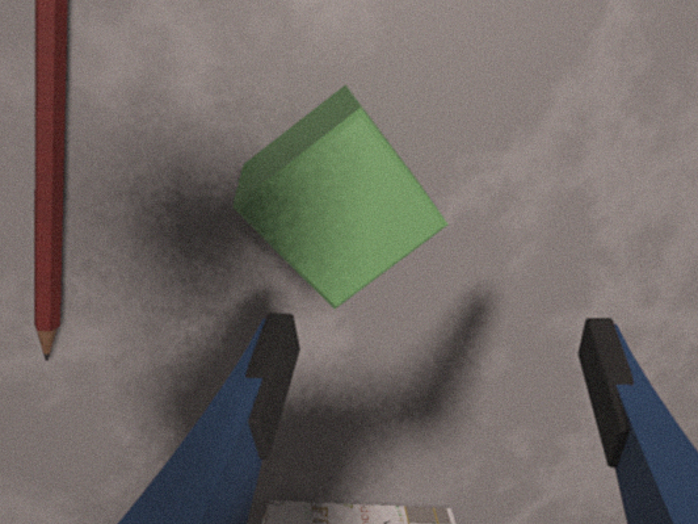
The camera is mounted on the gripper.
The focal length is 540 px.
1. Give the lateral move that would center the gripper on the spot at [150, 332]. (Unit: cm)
9.9 cm left
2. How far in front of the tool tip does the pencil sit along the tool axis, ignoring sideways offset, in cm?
approx. 3.2 cm
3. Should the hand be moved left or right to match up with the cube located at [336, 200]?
left
